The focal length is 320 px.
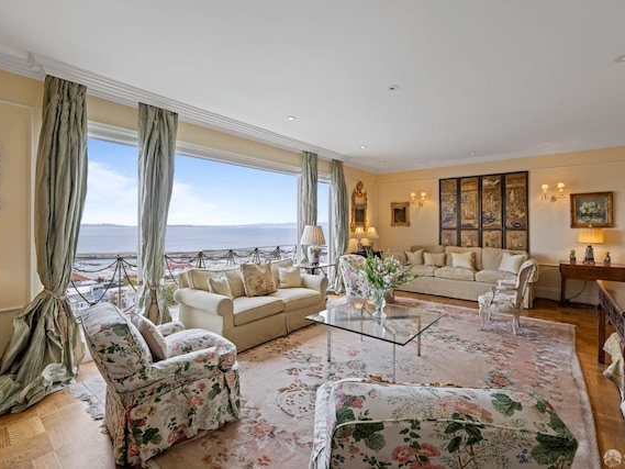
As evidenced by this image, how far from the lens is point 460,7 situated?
6.45 ft

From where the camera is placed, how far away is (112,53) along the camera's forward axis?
8.77ft

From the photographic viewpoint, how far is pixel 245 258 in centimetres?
538

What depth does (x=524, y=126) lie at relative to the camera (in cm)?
430

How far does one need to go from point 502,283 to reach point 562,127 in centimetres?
234

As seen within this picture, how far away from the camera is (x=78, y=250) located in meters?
3.46

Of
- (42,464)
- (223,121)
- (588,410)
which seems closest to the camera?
(42,464)

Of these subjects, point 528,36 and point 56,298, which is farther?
point 56,298

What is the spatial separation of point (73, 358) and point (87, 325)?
1505 millimetres

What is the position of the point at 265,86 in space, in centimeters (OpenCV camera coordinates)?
(-46, -147, 319)

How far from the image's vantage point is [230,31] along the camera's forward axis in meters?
2.31

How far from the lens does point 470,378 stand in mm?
2824

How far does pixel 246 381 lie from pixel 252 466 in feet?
3.34

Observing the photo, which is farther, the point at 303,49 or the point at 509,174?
the point at 509,174

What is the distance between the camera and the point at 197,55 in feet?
8.72

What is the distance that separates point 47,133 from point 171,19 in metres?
1.64

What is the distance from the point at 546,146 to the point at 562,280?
230 cm

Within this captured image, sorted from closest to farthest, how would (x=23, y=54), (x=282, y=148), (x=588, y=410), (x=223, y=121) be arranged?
(x=588, y=410) < (x=23, y=54) < (x=223, y=121) < (x=282, y=148)

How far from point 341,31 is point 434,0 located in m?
0.64

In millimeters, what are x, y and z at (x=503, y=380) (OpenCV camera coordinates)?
(1699, 1296, 2767)

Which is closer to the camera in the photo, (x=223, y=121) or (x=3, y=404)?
(x=3, y=404)

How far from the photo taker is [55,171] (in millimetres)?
2948

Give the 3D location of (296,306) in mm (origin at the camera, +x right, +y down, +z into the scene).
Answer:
(-204, 933, 4130)
